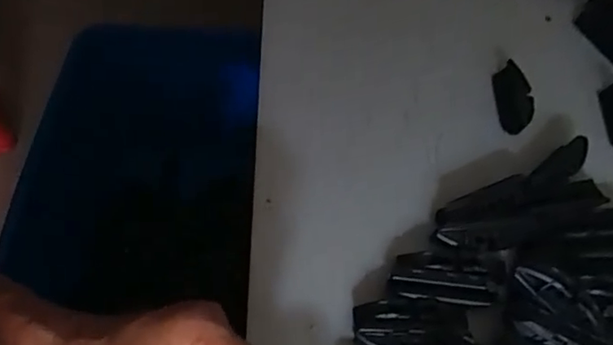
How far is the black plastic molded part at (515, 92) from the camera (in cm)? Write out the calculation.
Opposite edges: (507, 59), (523, 130)
Actual span ≈ 6.0 cm
Span in pixels = √((523 − 507)² + (130 − 59)²) = 73 px
Focal length ≈ 570 px
Distance = focal length × actual span ÷ span in pixels = 570 × 6.0 ÷ 73 = 46.8 cm
